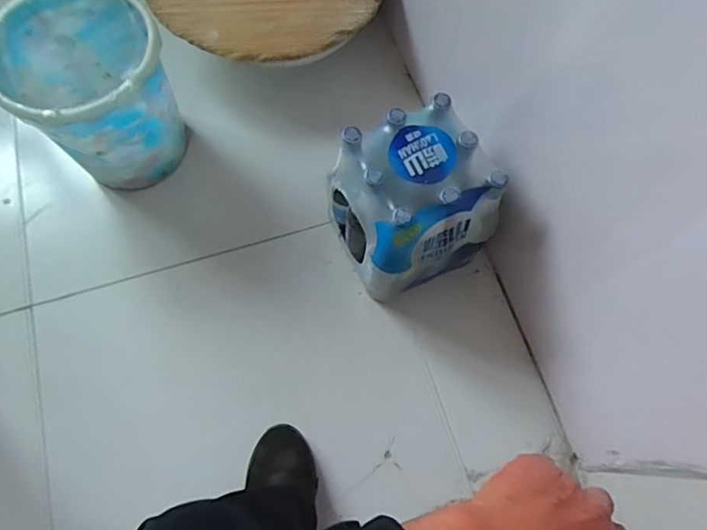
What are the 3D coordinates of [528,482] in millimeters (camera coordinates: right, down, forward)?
(111, 137, 328)

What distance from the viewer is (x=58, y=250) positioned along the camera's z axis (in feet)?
3.107

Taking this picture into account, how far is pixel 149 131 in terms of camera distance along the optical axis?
2.541 ft

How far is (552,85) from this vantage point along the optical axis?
98.9 cm

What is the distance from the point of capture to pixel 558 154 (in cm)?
102.1

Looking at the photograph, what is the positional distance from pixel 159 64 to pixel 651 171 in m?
0.889

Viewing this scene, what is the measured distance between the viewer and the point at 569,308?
1.030m

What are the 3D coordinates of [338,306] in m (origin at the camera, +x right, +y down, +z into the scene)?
(-0.026, 0.072, 0.902)

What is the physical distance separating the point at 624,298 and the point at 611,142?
0.304m

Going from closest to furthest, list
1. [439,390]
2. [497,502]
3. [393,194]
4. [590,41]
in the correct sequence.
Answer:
[497,502], [393,194], [439,390], [590,41]

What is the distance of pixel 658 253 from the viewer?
38.67 inches

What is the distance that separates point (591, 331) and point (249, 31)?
33.75 inches

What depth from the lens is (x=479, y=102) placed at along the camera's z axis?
100.7 centimetres

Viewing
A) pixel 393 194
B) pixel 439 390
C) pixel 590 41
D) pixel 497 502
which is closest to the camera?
pixel 497 502

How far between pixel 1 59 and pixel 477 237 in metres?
0.733

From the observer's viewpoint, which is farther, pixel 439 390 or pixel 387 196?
pixel 439 390

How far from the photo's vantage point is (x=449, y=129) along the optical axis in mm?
727

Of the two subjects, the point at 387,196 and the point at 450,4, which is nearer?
the point at 387,196

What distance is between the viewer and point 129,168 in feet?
2.865

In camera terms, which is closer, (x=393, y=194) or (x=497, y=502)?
(x=497, y=502)

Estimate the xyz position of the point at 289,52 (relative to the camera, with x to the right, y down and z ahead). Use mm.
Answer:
(-110, -369, 879)

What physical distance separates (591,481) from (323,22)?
0.854 m

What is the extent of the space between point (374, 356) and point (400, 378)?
0.185 ft
